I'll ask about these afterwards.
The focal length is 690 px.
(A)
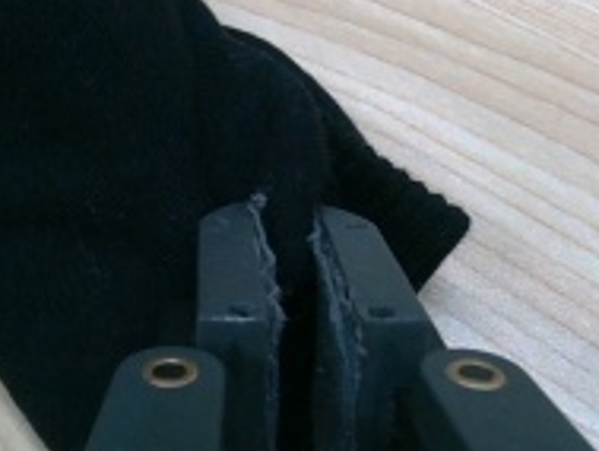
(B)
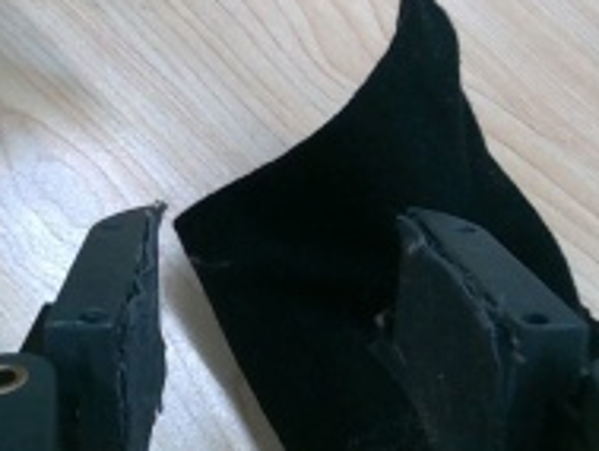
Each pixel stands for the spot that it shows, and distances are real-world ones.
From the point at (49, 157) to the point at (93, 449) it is 12.9 centimetres.
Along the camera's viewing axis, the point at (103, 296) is 7.4 centimetres out.
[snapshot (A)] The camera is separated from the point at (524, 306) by 13.5 centimetres.
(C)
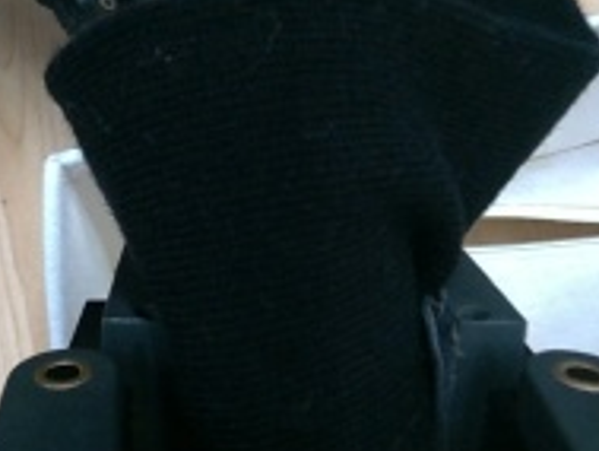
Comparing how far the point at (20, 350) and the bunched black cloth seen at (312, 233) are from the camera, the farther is the point at (20, 350).
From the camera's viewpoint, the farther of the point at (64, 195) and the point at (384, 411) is the point at (64, 195).
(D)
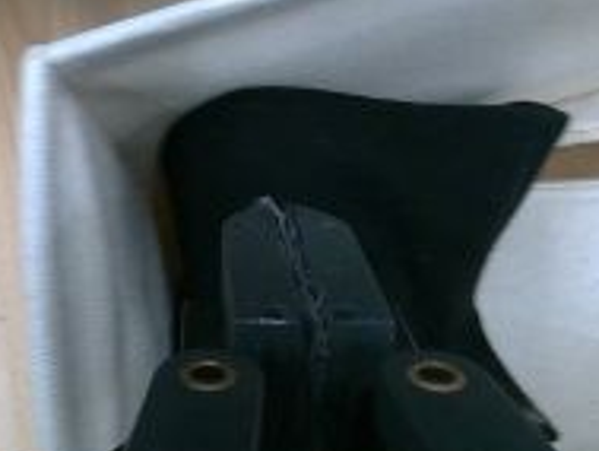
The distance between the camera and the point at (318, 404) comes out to 7.9 centimetres.
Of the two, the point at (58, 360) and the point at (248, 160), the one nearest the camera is the point at (58, 360).
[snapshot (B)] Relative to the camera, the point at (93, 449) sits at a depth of 7.0 centimetres.
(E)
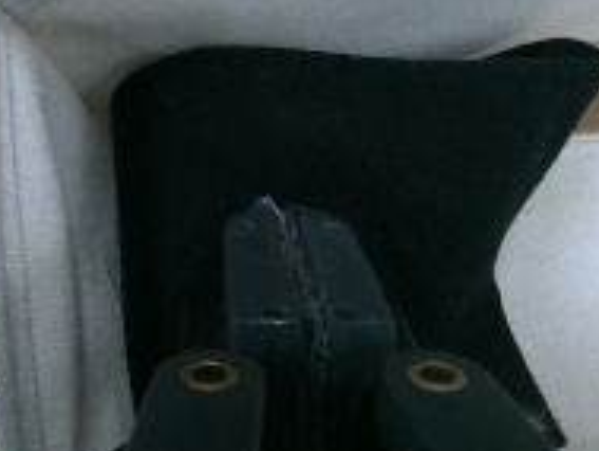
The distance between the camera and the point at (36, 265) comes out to 9.4 centimetres.
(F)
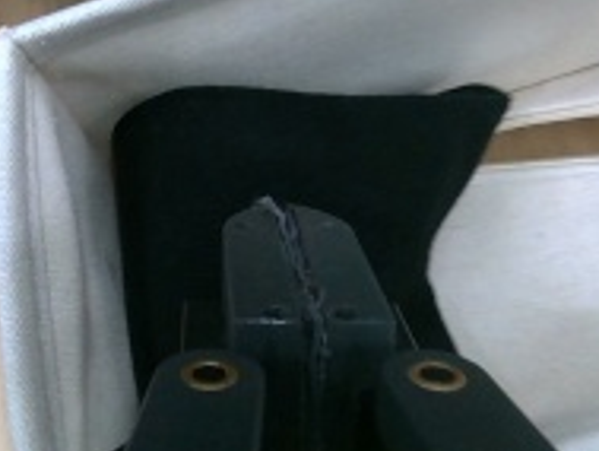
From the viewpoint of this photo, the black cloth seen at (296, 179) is 16.0 centimetres away.
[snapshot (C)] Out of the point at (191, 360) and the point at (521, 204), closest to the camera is the point at (191, 360).
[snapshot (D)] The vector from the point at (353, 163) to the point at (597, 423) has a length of 9.9 centimetres.
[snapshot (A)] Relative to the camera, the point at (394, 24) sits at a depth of 16.6 centimetres.
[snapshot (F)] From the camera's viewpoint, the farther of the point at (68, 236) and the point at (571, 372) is the point at (571, 372).
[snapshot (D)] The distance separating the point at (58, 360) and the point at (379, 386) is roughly 5.1 centimetres.
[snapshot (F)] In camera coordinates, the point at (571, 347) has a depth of 19.3 centimetres.
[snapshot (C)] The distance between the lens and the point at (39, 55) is 30.2 centimetres.
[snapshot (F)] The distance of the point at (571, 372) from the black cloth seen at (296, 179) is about 9.4 centimetres.
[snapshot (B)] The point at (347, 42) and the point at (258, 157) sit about 5.8 centimetres from each other.
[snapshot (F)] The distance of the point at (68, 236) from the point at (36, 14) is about 15.6 centimetres.
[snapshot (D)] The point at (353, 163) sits 14.7 centimetres from the camera.
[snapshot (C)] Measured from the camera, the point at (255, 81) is 6.5 centimetres away.
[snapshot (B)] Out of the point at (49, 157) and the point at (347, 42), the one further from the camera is the point at (347, 42).
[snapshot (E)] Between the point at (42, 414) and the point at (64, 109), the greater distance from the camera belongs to the point at (64, 109).
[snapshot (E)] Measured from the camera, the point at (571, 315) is 16.8 centimetres away.
